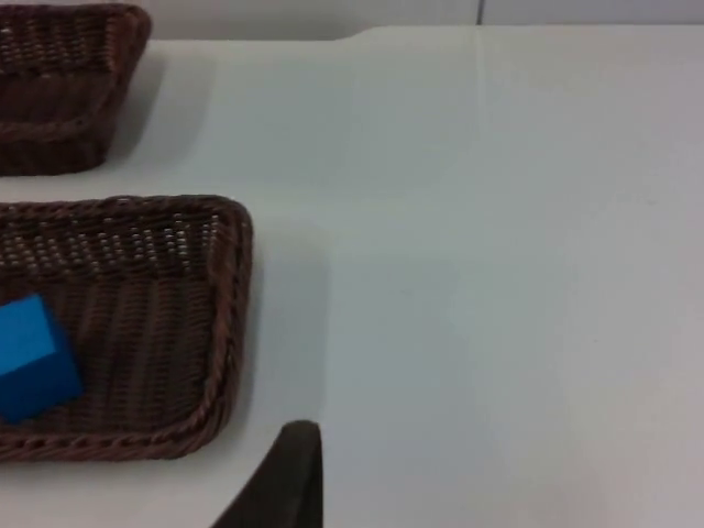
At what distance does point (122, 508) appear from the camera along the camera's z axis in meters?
0.40

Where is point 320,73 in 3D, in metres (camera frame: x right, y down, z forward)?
(-0.030, -0.213, 0.683)

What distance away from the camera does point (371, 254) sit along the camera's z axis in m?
0.52

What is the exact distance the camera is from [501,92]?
2.131 feet

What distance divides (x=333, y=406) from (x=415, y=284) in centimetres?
11.8

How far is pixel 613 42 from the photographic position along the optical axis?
69.9 centimetres

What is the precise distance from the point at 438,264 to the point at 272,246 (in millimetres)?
131

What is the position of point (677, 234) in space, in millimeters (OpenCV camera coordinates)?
(252, -37, 523)

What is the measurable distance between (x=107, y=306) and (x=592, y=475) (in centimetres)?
34.3

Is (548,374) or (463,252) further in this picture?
(463,252)

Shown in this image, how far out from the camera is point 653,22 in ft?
2.36

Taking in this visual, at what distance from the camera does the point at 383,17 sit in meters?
0.73

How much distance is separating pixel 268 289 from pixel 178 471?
0.15 metres

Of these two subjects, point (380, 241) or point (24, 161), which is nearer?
point (380, 241)

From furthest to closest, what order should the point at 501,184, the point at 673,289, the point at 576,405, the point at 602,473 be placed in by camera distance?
the point at 501,184, the point at 673,289, the point at 576,405, the point at 602,473

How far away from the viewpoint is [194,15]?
0.74 meters

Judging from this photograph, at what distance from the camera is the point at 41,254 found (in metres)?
0.49

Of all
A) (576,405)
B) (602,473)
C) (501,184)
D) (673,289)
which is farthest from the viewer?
(501,184)

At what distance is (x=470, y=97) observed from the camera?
2.124 feet

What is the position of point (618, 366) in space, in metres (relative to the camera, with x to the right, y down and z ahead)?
(0.178, 0.056, 0.449)

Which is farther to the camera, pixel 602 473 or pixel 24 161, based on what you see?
pixel 24 161

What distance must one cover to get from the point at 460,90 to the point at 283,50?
0.20 metres

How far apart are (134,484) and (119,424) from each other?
3.9 centimetres
